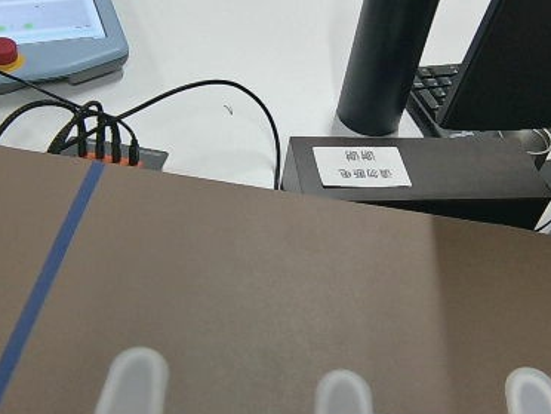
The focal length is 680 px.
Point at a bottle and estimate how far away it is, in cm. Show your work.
Location: (385, 33)
Edges: (360, 12), (428, 31)
Size in the image = √((428 - 360)² + (31 - 12)²) = 71 px
Physical size ≈ 6.8 cm
Depth = focal length × physical size / size in the image = 680 × 6.8 / 71 = 65.1 cm
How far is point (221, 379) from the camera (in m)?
0.40
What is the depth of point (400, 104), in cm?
71.7
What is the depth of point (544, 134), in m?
0.70
